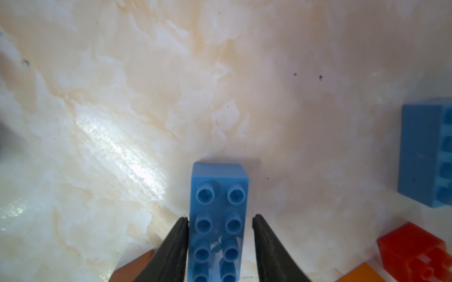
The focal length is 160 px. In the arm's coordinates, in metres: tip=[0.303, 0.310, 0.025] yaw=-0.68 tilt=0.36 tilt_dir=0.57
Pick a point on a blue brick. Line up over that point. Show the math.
Blue brick: at (220, 181)
Spot straight below the gripper: (222, 227)
Offset right in the picture ≈ -0.002 m
Offset up in the picture ≈ 0.031 m
Picture right, in the arm's axes = (cos(yaw), sin(yaw)) = (cos(-0.68), sin(-0.68)) = (0.778, -0.629)
Picture up, in the arm's axes = (-sin(yaw), cos(yaw)) = (0.629, 0.778)
Move = offset right * picture right + offset up * picture up = -0.002 * (0.778, -0.629) + 0.031 * (0.629, 0.778) = (0.018, 0.025) m
Goal = tip + move = (0.303, 0.310) + (0.018, 0.025) = (0.321, 0.335) m
Length of the move = sqrt(0.018^2 + 0.025^2) = 0.031 m
Lined up already (within 0.02 m)? 0.031 >= 0.02, so no
